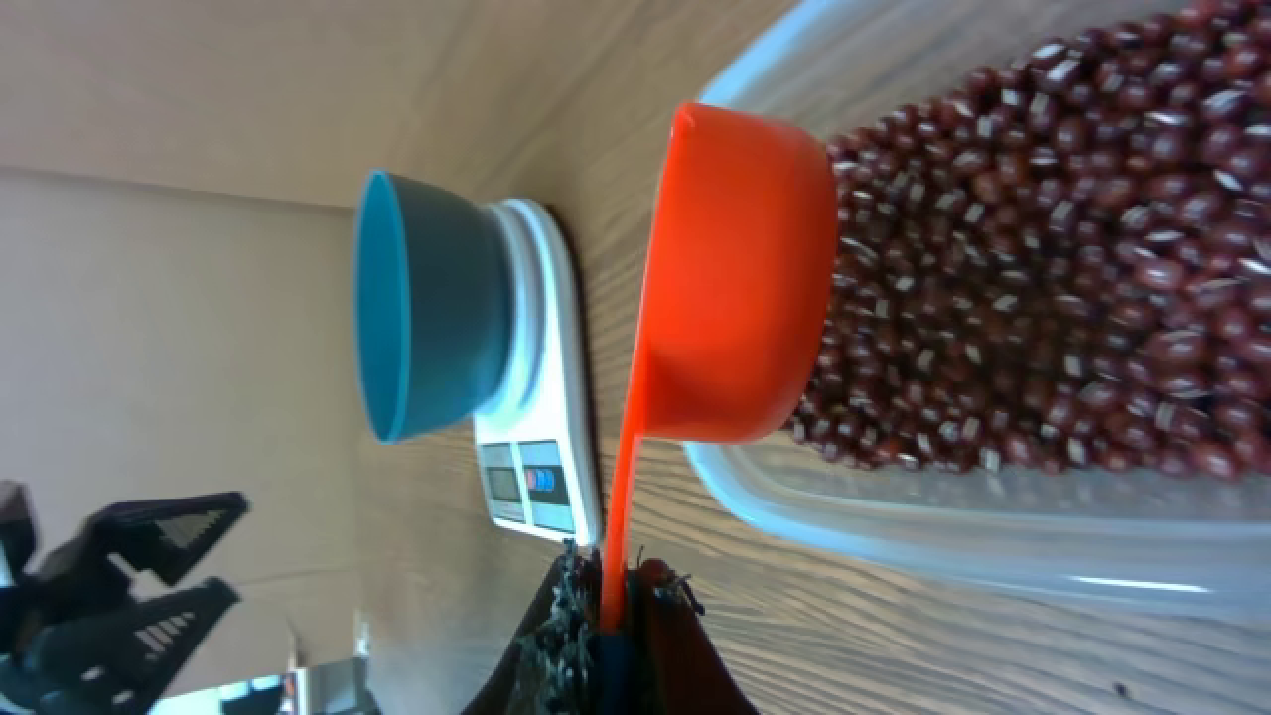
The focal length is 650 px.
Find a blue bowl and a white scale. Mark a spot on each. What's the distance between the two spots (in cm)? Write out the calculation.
Blue bowl: pixel (429, 275), depth ≈ 33.2 cm
White scale: pixel (531, 428), depth ≈ 39.8 cm
Gap in the image plane ≈ 9.6 cm
Depth gap = 39.8 - 33.2 = 6.6 cm
Straight-line distance = √(gap in the image plane² + depth gap²) = √(9.6² + 6.6²) = 11.6 cm
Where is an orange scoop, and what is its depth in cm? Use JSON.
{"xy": [739, 269], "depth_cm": 10.5}
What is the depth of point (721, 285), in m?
0.105
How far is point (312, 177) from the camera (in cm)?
92.6
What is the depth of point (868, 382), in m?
0.173
